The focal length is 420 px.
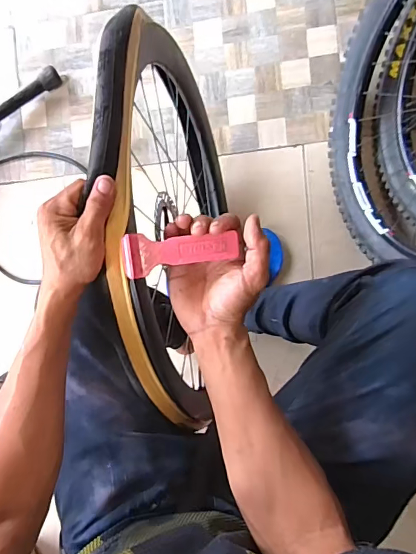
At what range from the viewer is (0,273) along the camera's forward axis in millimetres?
1082

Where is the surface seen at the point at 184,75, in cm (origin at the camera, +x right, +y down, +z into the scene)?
(-4.5, -34.9, 75.6)

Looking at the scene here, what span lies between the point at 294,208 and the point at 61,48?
713mm

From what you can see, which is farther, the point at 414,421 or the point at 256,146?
the point at 256,146

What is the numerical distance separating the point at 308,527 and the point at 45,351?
0.300 meters

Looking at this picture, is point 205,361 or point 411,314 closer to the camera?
point 205,361

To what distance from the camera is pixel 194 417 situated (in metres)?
0.596

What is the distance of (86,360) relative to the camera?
1.689 ft

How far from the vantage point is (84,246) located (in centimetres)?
40.4

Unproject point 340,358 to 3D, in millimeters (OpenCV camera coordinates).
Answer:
(159, 100, 526)

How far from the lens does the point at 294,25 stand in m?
1.053

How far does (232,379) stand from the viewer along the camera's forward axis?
1.423ft

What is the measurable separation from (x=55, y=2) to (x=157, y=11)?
10.38 inches

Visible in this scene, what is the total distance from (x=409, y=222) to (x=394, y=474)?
576 mm

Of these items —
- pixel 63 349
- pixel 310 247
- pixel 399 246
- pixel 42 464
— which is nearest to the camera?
pixel 42 464

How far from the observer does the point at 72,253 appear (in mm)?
405

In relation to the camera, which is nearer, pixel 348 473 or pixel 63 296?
pixel 63 296

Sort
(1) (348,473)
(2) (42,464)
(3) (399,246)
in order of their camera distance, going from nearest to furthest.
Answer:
(2) (42,464) < (1) (348,473) < (3) (399,246)

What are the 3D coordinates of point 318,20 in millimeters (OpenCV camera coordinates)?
(251, -595, 1052)

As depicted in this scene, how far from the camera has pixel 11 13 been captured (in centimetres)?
107.5

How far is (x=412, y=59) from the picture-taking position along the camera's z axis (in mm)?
967

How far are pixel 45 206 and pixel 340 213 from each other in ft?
2.477

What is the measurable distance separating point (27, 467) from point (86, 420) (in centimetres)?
12.5
